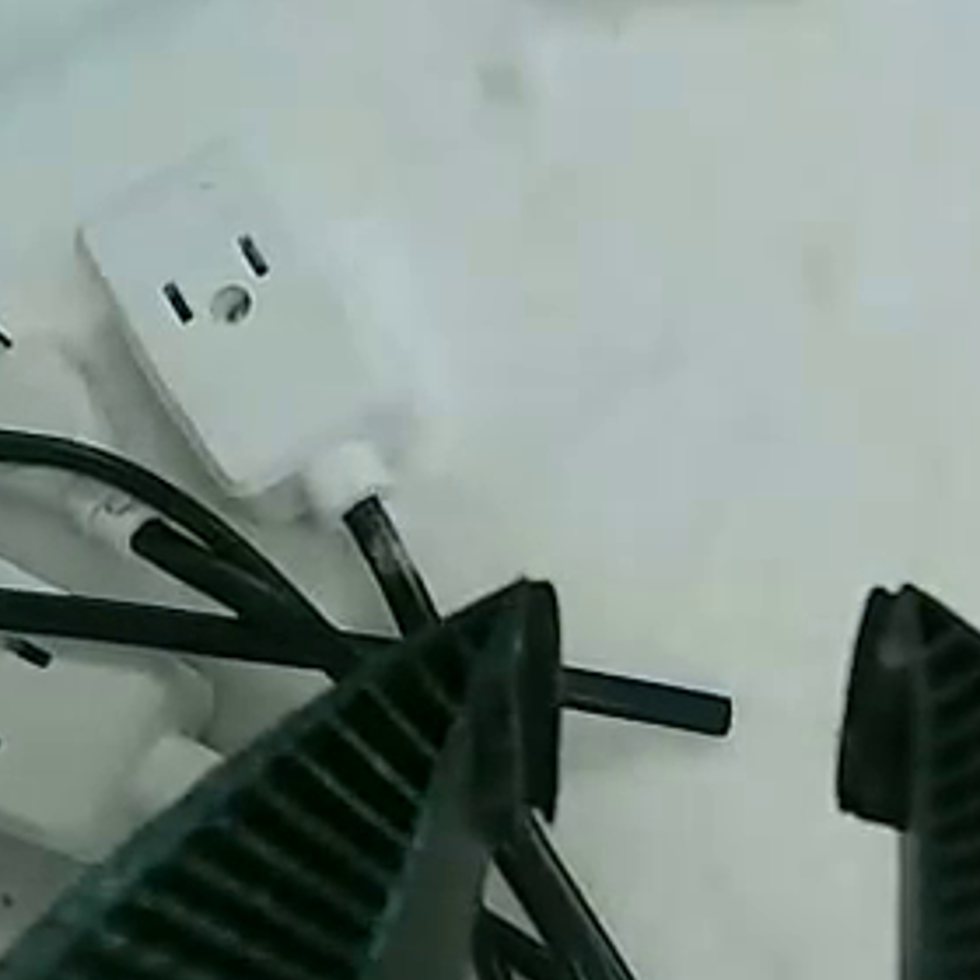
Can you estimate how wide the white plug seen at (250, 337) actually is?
2.7 centimeters
